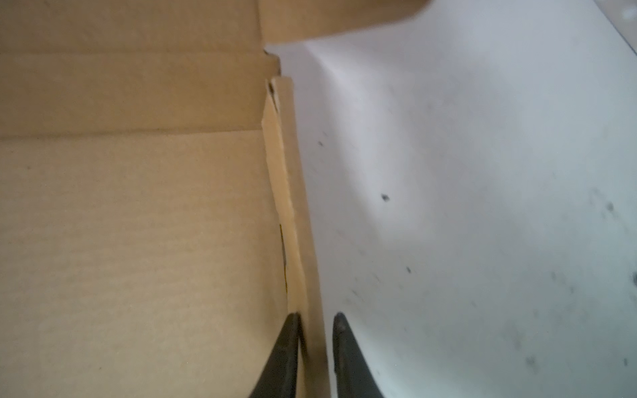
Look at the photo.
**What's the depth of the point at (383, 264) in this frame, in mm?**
135

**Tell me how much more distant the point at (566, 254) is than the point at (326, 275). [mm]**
34

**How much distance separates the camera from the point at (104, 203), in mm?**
108

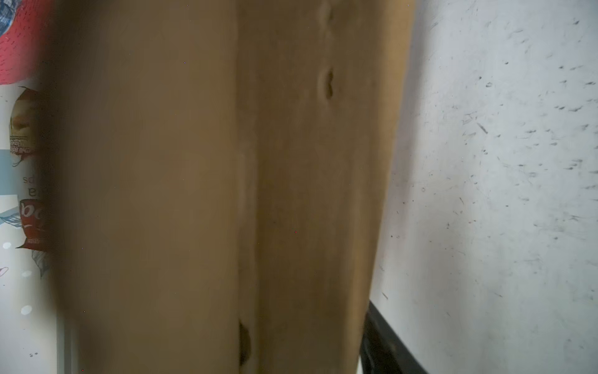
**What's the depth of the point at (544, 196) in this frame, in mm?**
142

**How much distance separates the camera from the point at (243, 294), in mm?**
82

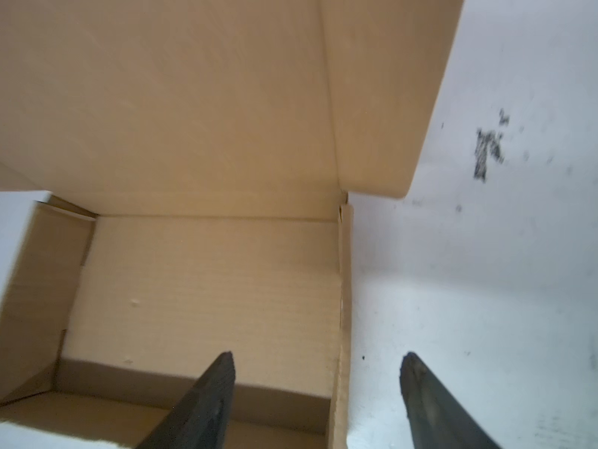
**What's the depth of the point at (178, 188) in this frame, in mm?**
206

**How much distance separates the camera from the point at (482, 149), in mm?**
214

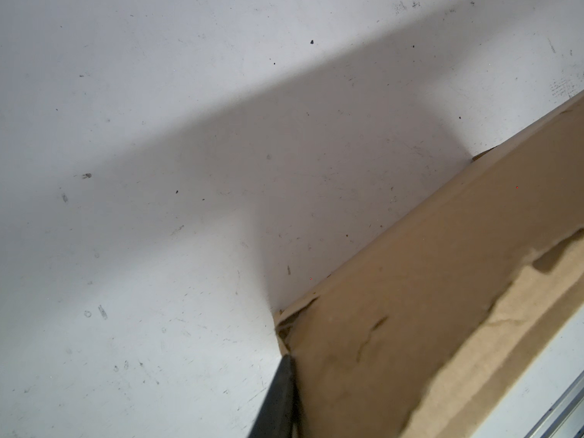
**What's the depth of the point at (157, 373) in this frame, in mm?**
232

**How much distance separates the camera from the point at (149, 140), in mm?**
250

